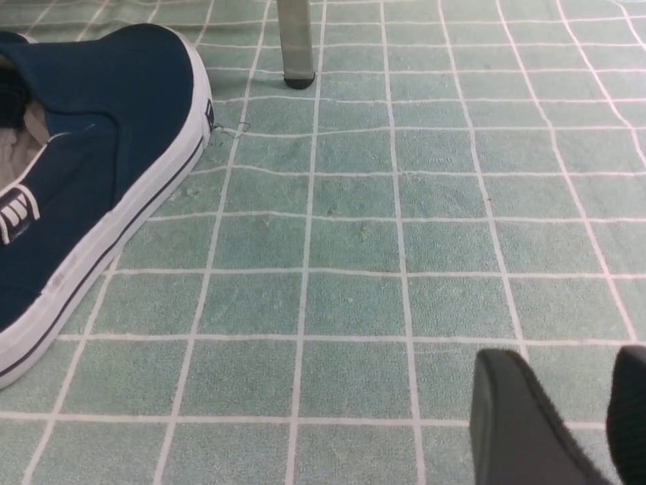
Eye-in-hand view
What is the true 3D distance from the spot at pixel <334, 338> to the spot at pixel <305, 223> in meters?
0.083
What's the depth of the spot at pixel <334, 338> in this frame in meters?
0.284
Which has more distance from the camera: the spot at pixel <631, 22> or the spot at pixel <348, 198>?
spot at pixel <631, 22>
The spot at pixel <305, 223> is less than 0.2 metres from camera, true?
no
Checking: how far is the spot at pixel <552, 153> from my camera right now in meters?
0.379
